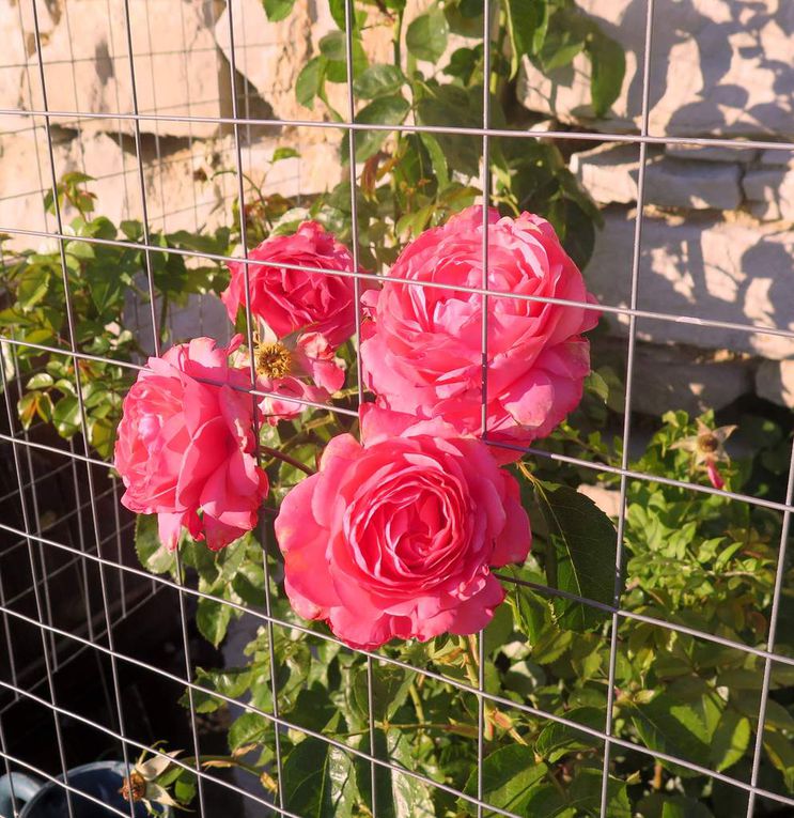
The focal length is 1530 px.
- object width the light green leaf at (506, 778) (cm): 2.9
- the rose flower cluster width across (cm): 19.5
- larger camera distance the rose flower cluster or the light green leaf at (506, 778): light green leaf
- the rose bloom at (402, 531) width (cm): 9.7
